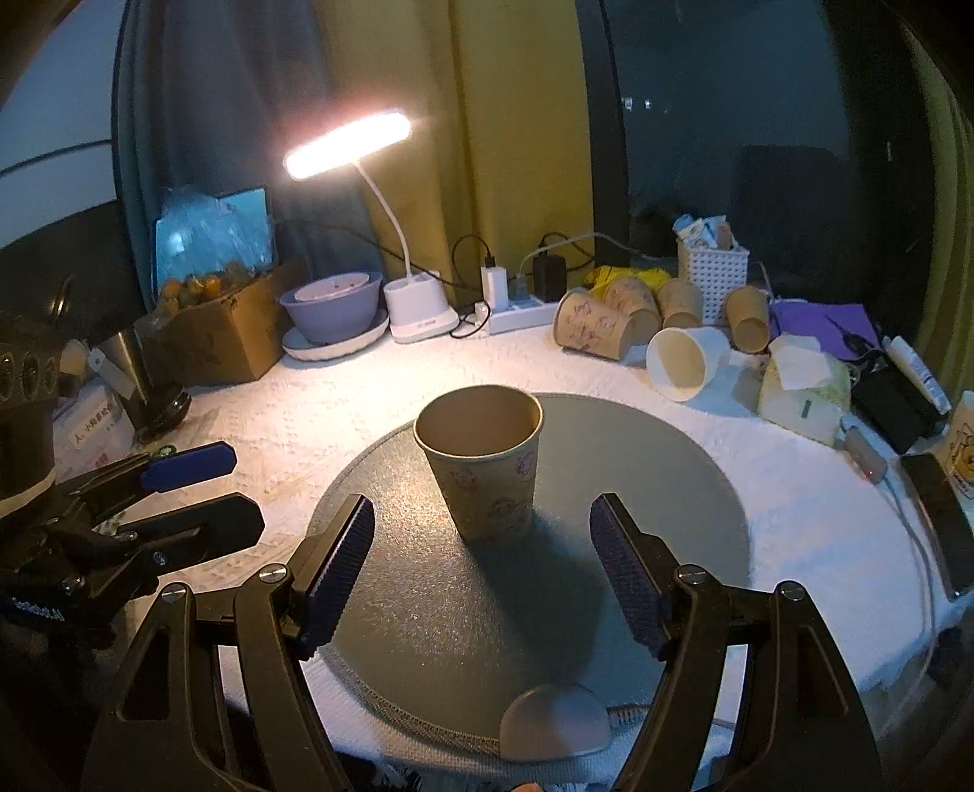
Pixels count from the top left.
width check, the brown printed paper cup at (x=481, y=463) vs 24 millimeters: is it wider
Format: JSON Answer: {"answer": true}
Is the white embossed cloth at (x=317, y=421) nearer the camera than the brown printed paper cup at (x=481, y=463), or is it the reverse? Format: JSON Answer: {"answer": "brown printed paper cup"}
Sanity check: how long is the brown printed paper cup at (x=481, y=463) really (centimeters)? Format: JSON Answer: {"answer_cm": 9.7}
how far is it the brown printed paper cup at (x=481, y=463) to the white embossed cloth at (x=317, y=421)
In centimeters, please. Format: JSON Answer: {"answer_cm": 26.6}
